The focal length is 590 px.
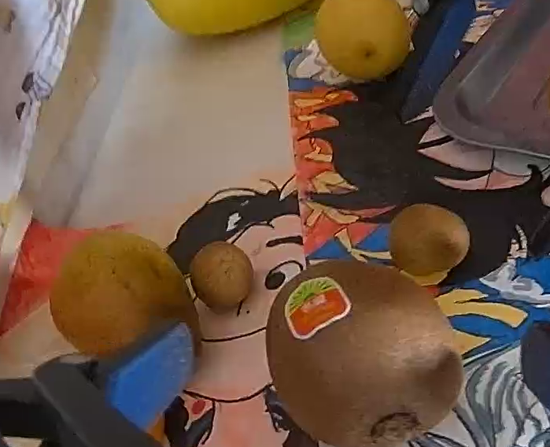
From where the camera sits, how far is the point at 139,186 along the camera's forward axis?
338 mm

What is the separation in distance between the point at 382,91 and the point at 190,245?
13.6 centimetres

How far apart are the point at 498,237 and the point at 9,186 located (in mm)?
220

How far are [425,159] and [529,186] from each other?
5.3 centimetres

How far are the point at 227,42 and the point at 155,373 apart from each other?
13.86 inches

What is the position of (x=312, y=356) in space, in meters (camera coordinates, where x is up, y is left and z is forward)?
(-0.035, -0.010, 0.152)

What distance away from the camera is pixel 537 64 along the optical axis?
27.9 centimetres

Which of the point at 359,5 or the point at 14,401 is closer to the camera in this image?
the point at 14,401

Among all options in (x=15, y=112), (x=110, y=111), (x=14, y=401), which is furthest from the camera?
(x=110, y=111)

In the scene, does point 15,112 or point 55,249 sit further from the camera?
point 55,249

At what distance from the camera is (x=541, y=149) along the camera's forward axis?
0.222 metres

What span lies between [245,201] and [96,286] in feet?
0.337

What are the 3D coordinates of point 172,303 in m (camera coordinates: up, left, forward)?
(-0.029, 0.038, 0.213)

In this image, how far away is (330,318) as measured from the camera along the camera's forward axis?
0.156m

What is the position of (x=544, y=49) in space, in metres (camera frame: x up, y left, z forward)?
(0.096, -0.147, 0.287)

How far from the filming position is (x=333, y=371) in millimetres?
149

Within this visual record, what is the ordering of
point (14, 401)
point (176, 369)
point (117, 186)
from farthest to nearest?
point (117, 186), point (176, 369), point (14, 401)

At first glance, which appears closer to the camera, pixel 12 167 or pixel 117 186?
pixel 12 167

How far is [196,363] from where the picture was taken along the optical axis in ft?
0.745

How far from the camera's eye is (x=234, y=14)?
1.350ft

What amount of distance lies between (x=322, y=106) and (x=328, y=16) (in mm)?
51

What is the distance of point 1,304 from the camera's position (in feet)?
0.890

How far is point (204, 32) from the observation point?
43.0 centimetres
